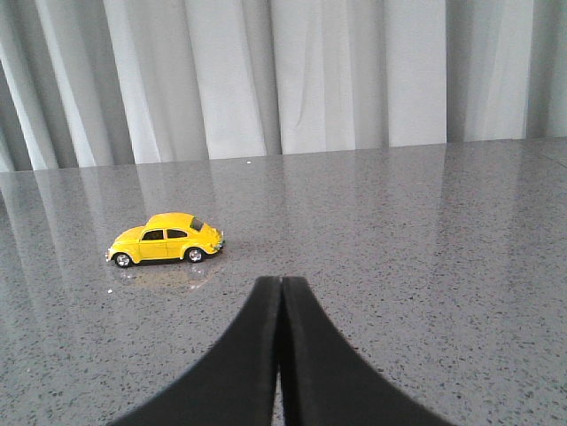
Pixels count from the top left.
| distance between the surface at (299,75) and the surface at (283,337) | 0.65 m |
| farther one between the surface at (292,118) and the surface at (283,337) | the surface at (292,118) |
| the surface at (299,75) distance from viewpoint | 0.70 m |
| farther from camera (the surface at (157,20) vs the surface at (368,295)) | the surface at (157,20) |
